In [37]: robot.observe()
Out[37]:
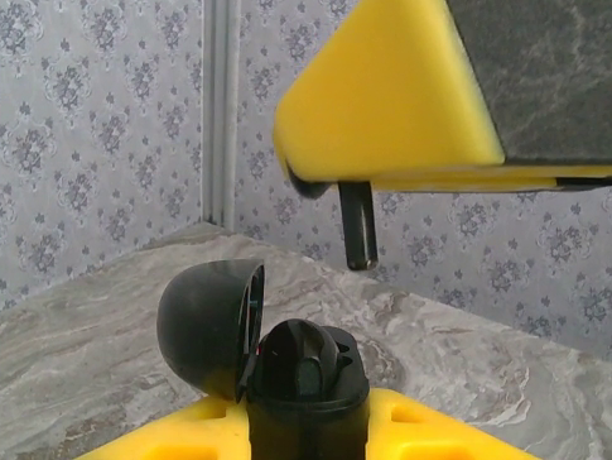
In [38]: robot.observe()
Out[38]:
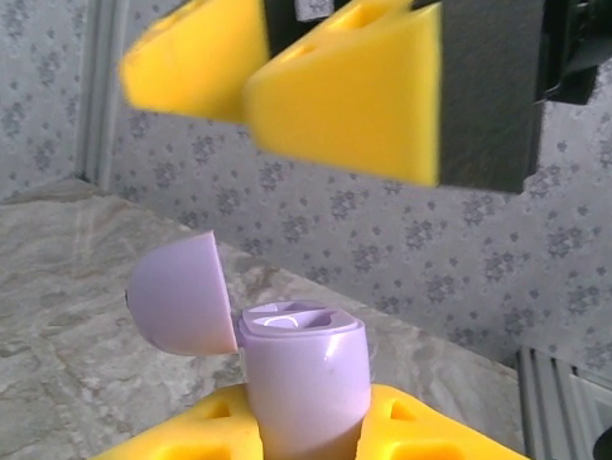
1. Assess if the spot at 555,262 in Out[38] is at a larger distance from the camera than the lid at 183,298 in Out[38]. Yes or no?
yes
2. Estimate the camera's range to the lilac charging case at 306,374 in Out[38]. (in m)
I'd estimate 0.072 m.
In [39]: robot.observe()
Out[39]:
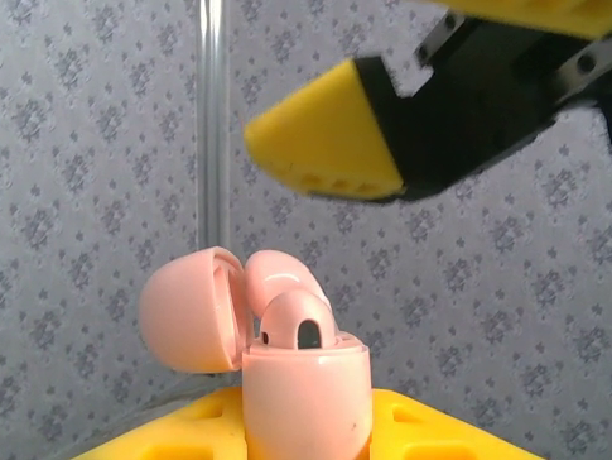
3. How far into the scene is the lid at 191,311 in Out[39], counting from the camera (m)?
Looks like 0.074 m.
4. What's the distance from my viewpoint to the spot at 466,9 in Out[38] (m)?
Somewhere near 0.091 m.
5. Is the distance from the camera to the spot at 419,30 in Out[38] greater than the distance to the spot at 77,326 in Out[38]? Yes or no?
no
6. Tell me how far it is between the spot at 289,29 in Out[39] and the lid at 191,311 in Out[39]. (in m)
About 0.763 m apart.
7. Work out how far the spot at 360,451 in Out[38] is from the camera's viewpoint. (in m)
It's 0.067 m away.
